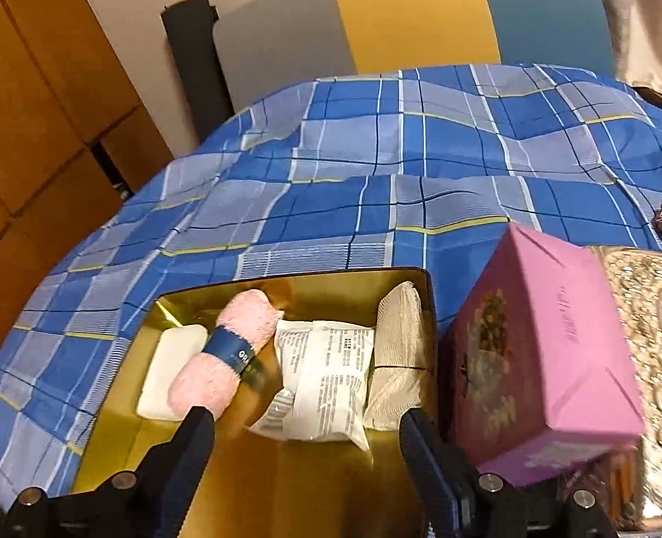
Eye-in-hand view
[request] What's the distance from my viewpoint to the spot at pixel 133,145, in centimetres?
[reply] About 112.0cm.
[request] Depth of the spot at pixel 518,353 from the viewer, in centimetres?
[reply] Roughly 12.0cm from the viewpoint.
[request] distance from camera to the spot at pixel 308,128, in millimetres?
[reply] It's 581mm away.
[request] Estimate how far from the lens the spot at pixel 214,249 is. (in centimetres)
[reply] About 45.1cm from the camera.
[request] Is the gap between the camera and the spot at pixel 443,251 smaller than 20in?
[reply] yes
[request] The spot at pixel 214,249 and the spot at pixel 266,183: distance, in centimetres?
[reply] I get 15.2cm.
